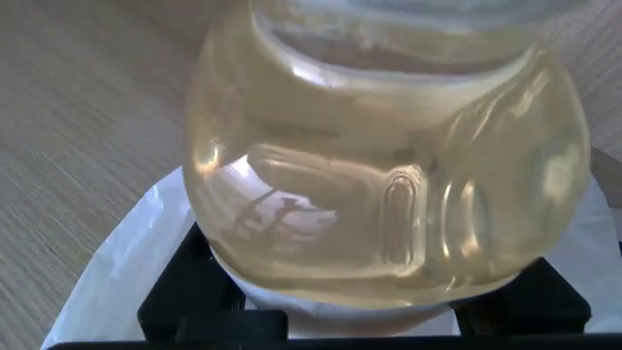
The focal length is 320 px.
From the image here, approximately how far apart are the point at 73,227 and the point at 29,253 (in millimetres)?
27

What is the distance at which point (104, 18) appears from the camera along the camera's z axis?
0.29 meters

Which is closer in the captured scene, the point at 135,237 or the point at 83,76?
the point at 135,237

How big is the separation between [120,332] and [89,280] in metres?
0.04

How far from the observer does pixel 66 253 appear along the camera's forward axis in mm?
196

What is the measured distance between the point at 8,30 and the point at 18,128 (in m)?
0.11

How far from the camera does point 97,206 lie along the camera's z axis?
0.21m

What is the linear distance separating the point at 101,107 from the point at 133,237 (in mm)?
115

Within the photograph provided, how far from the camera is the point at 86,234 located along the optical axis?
202mm

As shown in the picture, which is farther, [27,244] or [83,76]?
[83,76]

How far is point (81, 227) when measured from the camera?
204 mm

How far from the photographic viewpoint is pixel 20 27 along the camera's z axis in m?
0.28

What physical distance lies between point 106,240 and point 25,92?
5.98 inches

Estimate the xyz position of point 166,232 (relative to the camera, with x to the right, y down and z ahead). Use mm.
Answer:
(-92, 39, 203)

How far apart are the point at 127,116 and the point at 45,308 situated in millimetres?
140

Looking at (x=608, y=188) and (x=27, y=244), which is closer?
(x=27, y=244)

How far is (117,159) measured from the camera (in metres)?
0.23

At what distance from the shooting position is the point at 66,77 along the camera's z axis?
0.844 ft

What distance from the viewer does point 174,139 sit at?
23.6 cm

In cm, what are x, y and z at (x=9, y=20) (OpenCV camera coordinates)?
(-27.1, -13.8, 28.2)

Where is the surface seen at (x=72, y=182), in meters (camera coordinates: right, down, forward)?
(-0.165, 0.007, 0.217)
